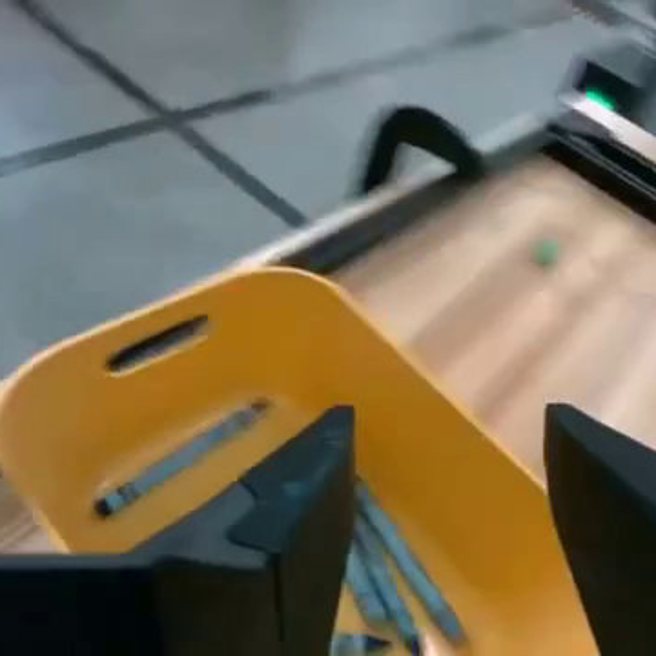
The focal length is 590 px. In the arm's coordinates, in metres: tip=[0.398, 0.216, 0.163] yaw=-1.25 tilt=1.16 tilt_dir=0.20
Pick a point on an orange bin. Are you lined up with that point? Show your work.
Orange bin: pixel (270, 338)
Where the gripper would land if lowered straight down: below the image
Error right in the image: about -0.042 m
Error up in the image: about 0.134 m
Image right, in the arm's axes = (cos(yaw), sin(yaw)) = (cos(-1.25), sin(-1.25)) = (0.315, -0.949)
Image up, in the arm's axes = (-sin(yaw), cos(yaw)) = (0.949, 0.315)
Move = error right * image right + error up * image up = -0.042 * (0.315, -0.949) + 0.134 * (0.949, 0.315) = (0.114, 0.082) m
Target = tip + move = (0.398, 0.216) + (0.114, 0.082) = (0.512, 0.298) m
Length of the move = sqrt(0.114^2 + 0.082^2) = 0.140 m
Lined up (within 0.02 m)? 0.140 >= 0.02, so no
